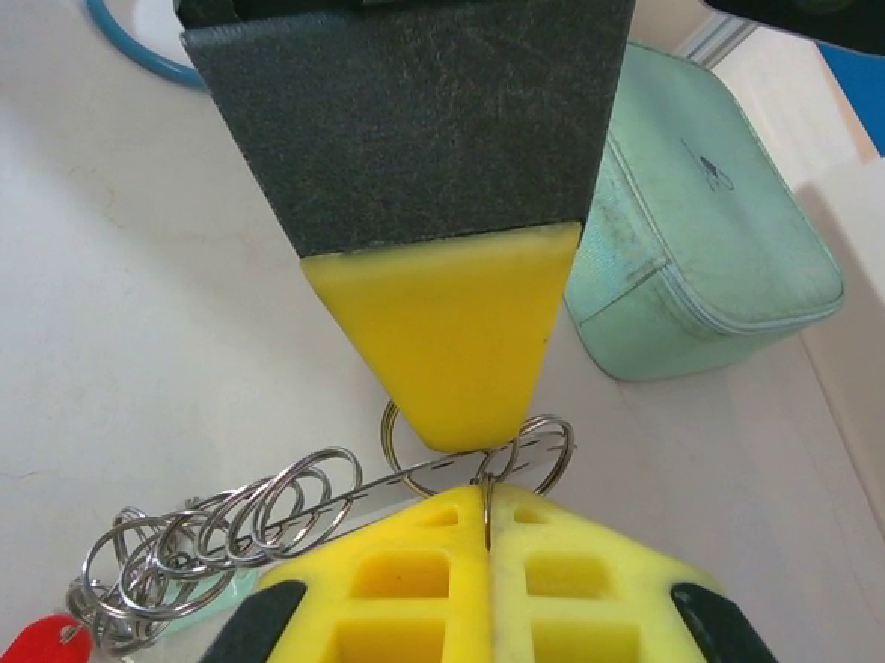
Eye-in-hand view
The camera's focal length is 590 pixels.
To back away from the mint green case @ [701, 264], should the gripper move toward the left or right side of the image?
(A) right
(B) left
B
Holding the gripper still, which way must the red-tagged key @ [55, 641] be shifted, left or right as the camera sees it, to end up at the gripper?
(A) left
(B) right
B
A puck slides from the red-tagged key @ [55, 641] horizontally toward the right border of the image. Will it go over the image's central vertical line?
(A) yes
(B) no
A
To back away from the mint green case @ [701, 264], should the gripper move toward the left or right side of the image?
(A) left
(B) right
A
